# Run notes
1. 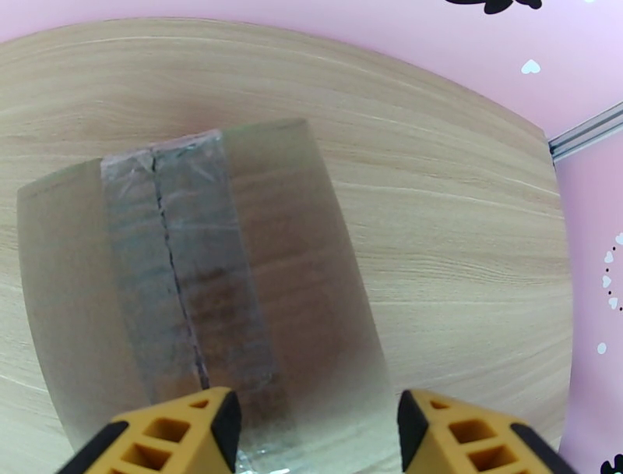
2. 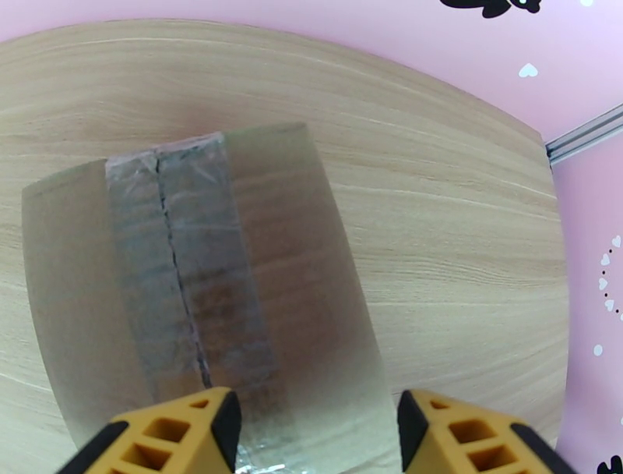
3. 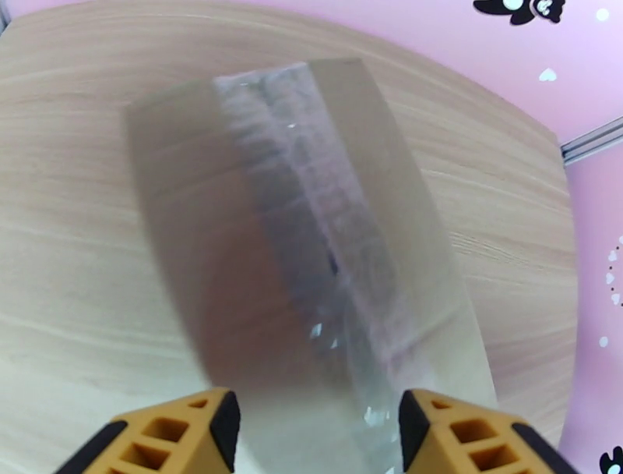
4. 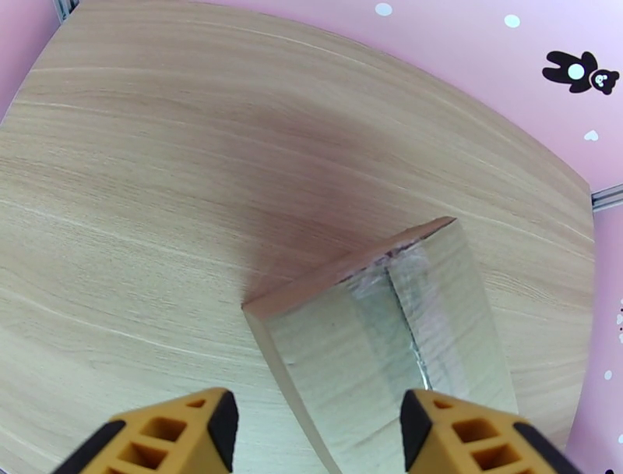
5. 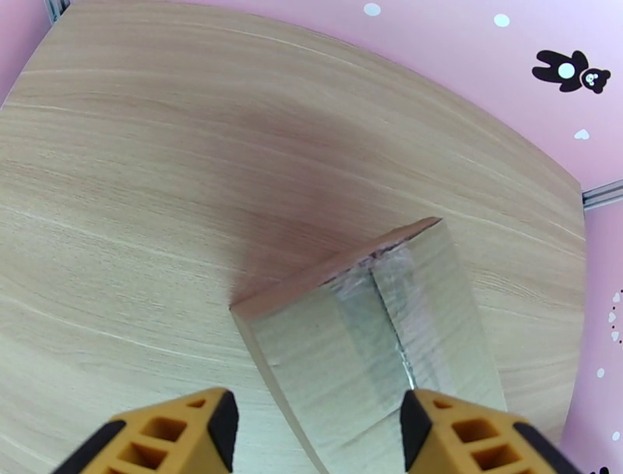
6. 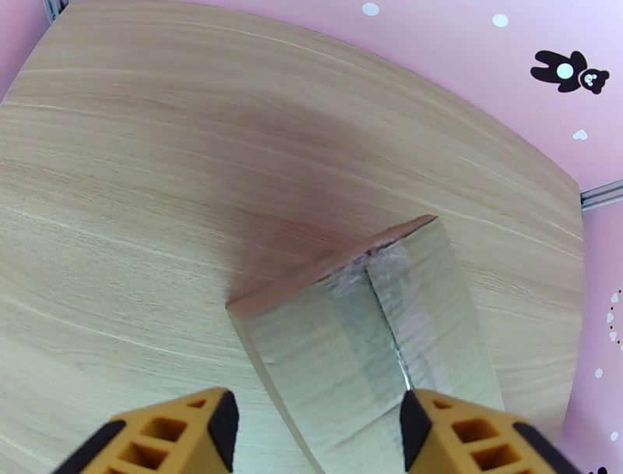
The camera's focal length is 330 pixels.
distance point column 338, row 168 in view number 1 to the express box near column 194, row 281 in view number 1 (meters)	0.24
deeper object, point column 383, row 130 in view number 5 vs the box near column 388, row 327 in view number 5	point column 383, row 130 in view number 5
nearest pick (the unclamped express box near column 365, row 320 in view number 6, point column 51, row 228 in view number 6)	unclamped express box near column 365, row 320 in view number 6
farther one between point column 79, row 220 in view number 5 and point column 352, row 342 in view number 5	point column 79, row 220 in view number 5
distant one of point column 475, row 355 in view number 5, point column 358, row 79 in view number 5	point column 358, row 79 in view number 5
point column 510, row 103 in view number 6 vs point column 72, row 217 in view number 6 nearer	point column 72, row 217 in view number 6
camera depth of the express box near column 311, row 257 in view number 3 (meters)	0.13
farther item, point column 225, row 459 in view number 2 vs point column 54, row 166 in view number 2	point column 54, row 166 in view number 2
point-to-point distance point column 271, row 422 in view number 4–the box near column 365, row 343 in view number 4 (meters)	0.20
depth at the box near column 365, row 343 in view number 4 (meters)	0.16
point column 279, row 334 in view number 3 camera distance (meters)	0.12
